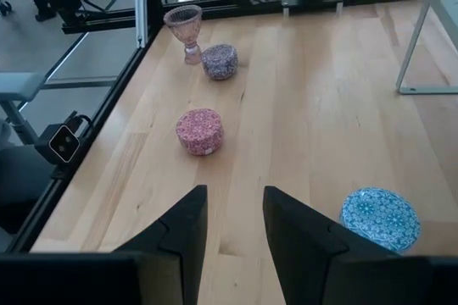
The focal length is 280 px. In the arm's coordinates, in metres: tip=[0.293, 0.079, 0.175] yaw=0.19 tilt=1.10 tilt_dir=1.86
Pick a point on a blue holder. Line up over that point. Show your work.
Blue holder: pixel (380, 218)
Going straight down, the gripper lands: below the picture
Gap right in the picture ≈ 0.111 m
Gap up in the picture ≈ 0.059 m
Picture right, in the arm's axes = (cos(yaw), sin(yaw)) = (cos(0.19), sin(0.19)) = (0.982, 0.189)
Picture up, in the arm's axes = (-sin(yaw), cos(yaw)) = (-0.189, 0.982)
Move = gap right × picture right + gap up × picture up = 0.111 × (0.982, 0.189) + 0.059 × (-0.189, 0.982) = (0.098, 0.079) m
Target = tip + move = (0.293, 0.079) + (0.098, 0.079) = (0.391, 0.158) m
Length of the move = √(0.098² + 0.079²) = 0.126 m
Lined up before the move (within 0.02 m)? 0.126 ≥ 0.02, so no
